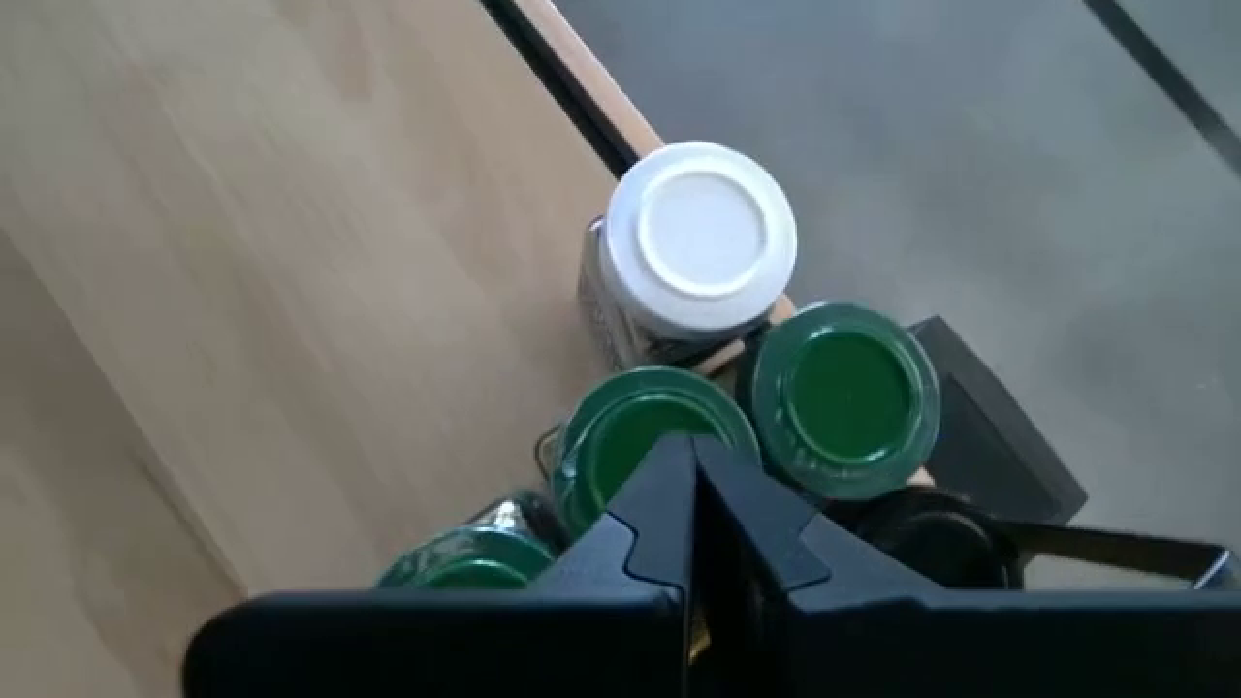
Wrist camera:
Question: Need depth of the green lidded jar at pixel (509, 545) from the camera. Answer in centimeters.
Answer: 12.4 cm

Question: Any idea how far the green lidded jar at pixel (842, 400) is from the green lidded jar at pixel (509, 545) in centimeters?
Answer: 7.7 cm

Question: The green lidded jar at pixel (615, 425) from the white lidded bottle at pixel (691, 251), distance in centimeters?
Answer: 4.2 cm

